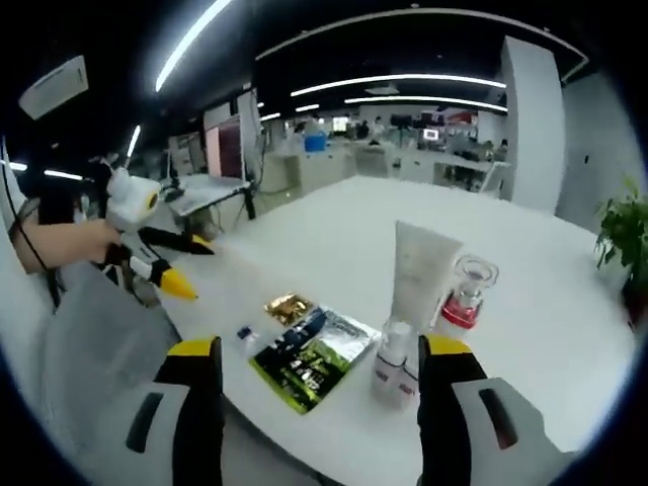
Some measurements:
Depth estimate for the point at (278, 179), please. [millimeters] Depth: 3654 millimeters.
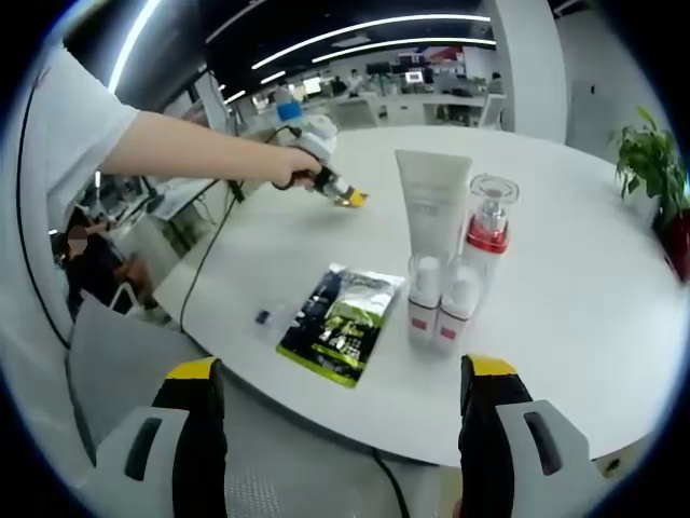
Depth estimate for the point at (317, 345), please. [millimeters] Depth: 264 millimeters.
